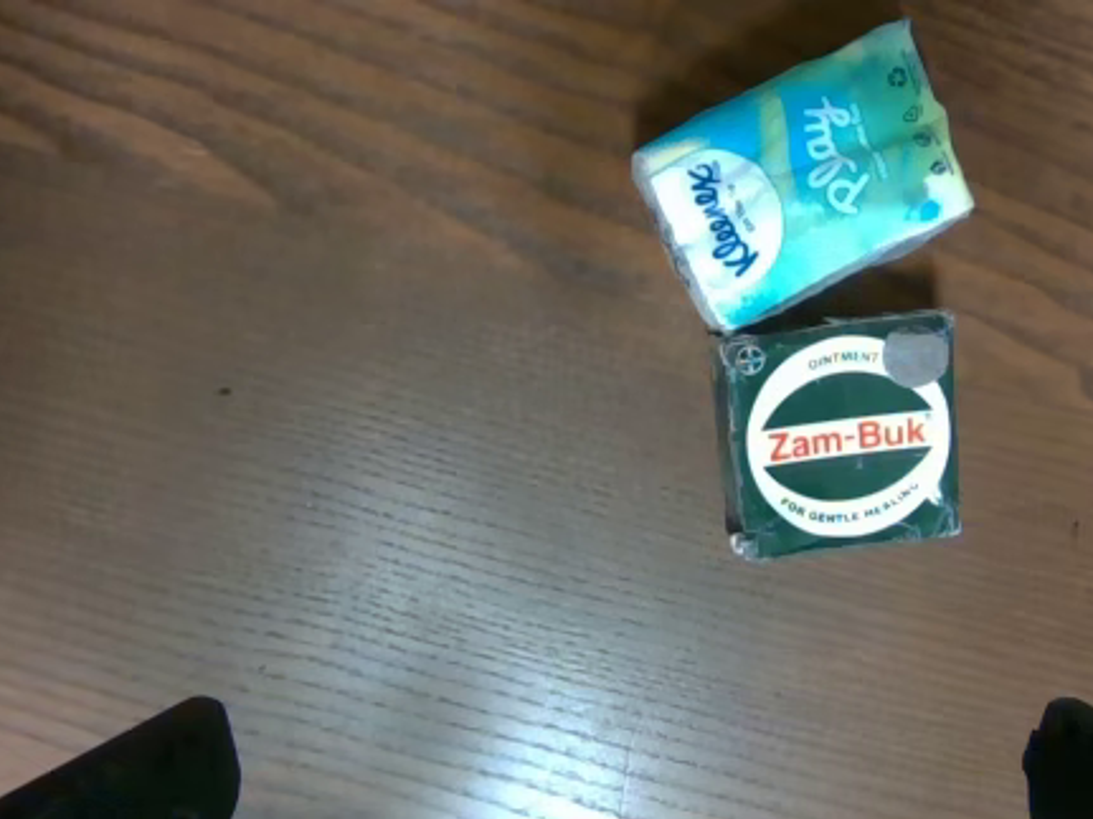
Is the teal tissue pack closer to the image's left edge than to its right edge?
Answer:
no
Suppose a robot drags the teal tissue pack a little to the right. Relative to the image, is that away from the centre or toward the centre?
Answer:
away from the centre
